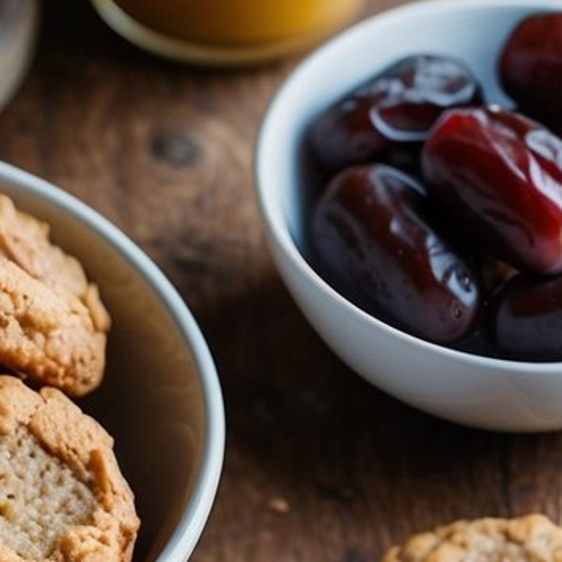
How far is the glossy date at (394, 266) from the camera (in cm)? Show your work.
Edge pixels: (341, 172), (449, 346)
Actual span ≈ 5.1 cm
Apparent span = sqrt((449 - 341)^2 + (346 - 172)^2) = 205 px
Focal length ≈ 3000 px
Distance = focal length * actual span / apparent span = 3000 * 5.1 / 205 = 74.6 cm
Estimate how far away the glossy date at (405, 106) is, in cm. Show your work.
Edge pixels: (318, 166), (467, 67)
Actual span ≈ 4.6 cm
Apparent span = sqrt((467 - 318)^2 + (166 - 67)^2) = 179 px
Distance = focal length * actual span / apparent span = 3000 * 4.6 / 179 = 77.1 cm
